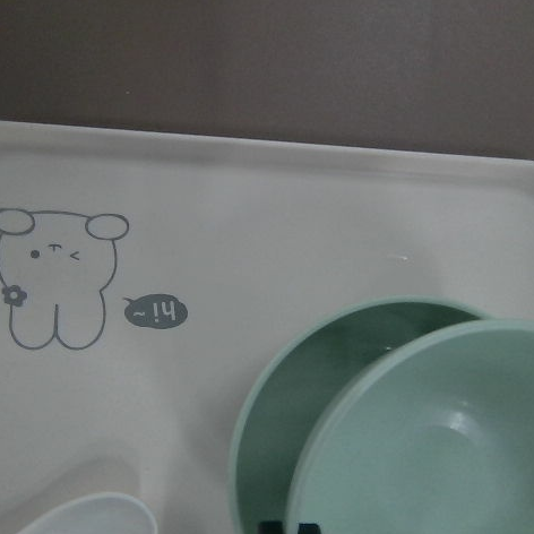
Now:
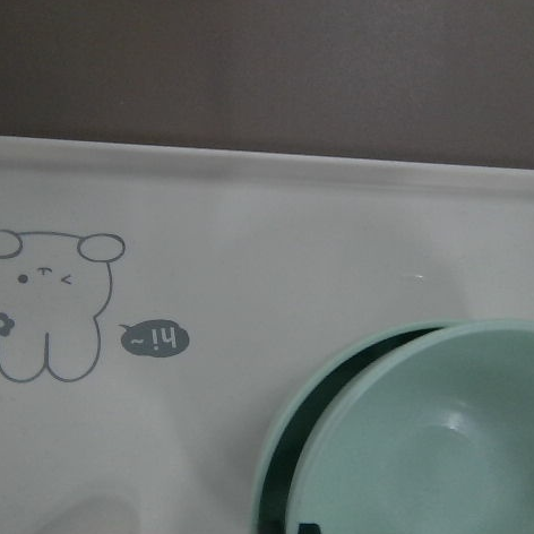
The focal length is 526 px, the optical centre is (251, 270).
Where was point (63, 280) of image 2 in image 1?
[72, 255]
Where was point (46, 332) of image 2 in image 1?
[56, 303]
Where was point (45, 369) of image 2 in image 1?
[55, 338]
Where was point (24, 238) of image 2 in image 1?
[36, 216]
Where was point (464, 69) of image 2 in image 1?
[448, 64]
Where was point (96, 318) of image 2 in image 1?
[102, 291]
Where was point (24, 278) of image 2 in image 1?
[36, 254]
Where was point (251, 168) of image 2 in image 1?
[247, 154]
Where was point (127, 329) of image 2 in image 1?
[130, 302]
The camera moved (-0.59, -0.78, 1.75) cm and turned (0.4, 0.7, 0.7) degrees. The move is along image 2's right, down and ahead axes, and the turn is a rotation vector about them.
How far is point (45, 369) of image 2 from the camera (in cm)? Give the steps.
Same point in image 1: (55, 338)
Lens distortion: small
With the camera's turn undone = (55, 338) rotated by (-0.4, -0.7, -0.7) degrees = (48, 345)
Disparity in y = 345 - 369 = -24 px
Pixels from centre = 345 - 270 = 75 px
Depth = (focal length * move down - pixels from centre * move ahead) / disparity = (526 * (-0.78) - 75 * 1.75) / (-24) = (-410.28 - 131.25) / (-24) = -541.53 / (-24) = 22.6 cm
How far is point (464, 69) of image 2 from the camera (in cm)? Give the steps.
Same point in image 1: (448, 64)
Lens distortion: small
With the camera's turn undone = (448, 64) rotated by (-0.4, -0.7, -0.7) degrees = (438, 67)
Disparity in x = 438 - 464 = -26 px
Pixels from centre = 438 - 251 = 187 px
Depth = (focal length * move right - pixels from centre * move ahead) / disparity = (526 * (-0.59) - 187 * 1.75) / (-26) = (-310.34 - 327.25) / (-26) = -637.59 / (-26) = 24.5 cm
